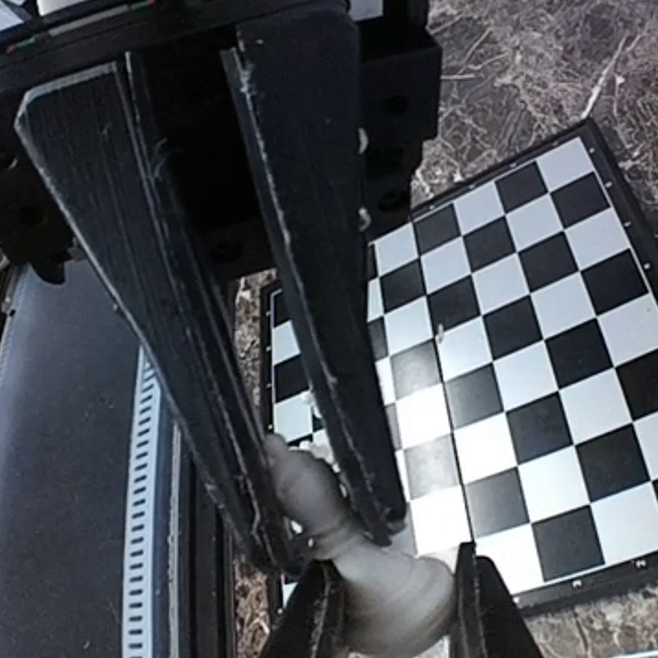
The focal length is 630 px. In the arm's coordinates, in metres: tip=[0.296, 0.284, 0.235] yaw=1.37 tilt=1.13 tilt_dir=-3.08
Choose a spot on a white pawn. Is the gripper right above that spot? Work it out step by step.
White pawn: pixel (399, 592)
Spot straight below the gripper: (398, 583)
Offset right in the picture ≈ 0.005 m
Offset up in the picture ≈ -0.002 m
Picture right, in the arm's axes = (cos(yaw), sin(yaw)) = (cos(1.37), sin(1.37)) = (0.199, 0.980)
Picture up, in the arm's axes = (-sin(yaw), cos(yaw)) = (-0.980, 0.199)
Move = offset right × picture right + offset up × picture up = 0.005 × (0.199, 0.980) + (-0.002) × (-0.980, 0.199) = (0.003, 0.005) m
New position = tip + move = (0.296, 0.284) + (0.003, 0.005) = (0.299, 0.289) m
Distance to move = √(0.003² + 0.005²) = 0.006 m
Lined up (within 0.02 m)? 0.006 < 0.02, so yes
